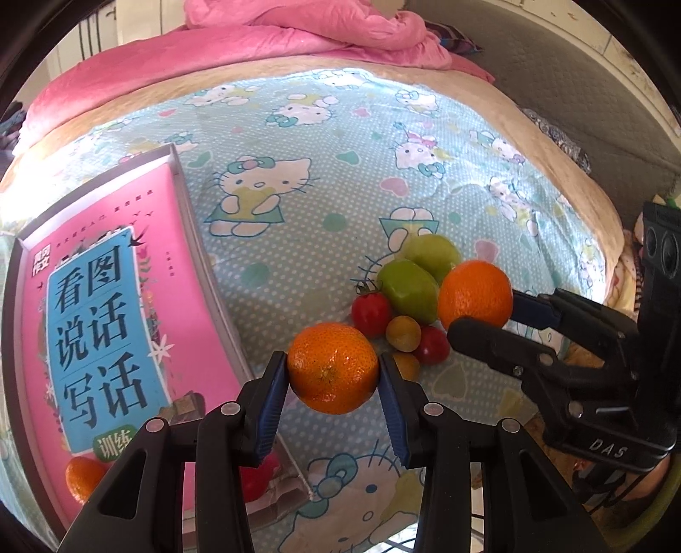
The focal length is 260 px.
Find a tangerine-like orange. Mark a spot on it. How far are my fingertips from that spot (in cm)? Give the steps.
Where the fingertips would meet: pixel (334, 359), depth ≈ 13.1 cm
Tangerine-like orange: pixel (333, 368), depth ≈ 10.0 cm
Ahead = object depth - fingertip depth = 10.0 - 13.1 = -3.1 cm
Right of the fingertips ≈ -0.1 cm
Down from the fingertips ≈ -0.4 cm
Total distance = √(ahead² + right² + down²) = √((-3.1)² + (-0.1)² + (-0.4)²) = 3.1 cm
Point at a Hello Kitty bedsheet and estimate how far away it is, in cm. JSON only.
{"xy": [298, 179], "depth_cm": 23.7}
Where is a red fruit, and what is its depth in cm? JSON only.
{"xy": [256, 479], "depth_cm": 10.3}
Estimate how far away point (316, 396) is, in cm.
10.1
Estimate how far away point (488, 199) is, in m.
0.282
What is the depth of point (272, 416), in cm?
8.5
